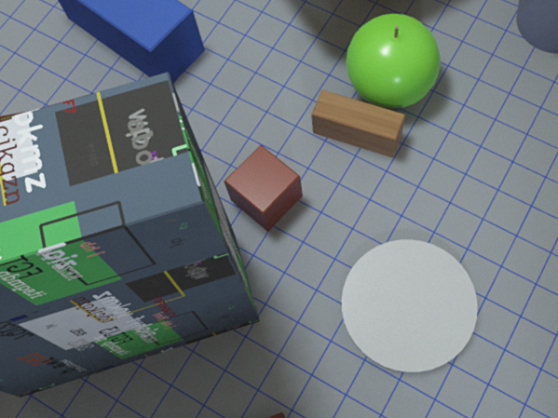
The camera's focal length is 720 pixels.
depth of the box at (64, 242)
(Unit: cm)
28.0 cm
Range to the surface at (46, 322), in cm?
35.4 cm
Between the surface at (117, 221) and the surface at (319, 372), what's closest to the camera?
The surface at (117, 221)
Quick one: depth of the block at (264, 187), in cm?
46.9 cm
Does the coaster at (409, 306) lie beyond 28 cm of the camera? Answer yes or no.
Yes
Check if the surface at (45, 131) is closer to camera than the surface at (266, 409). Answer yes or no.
Yes
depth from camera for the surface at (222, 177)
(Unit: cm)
51.3 cm
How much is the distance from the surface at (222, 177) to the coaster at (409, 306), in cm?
15.9 cm
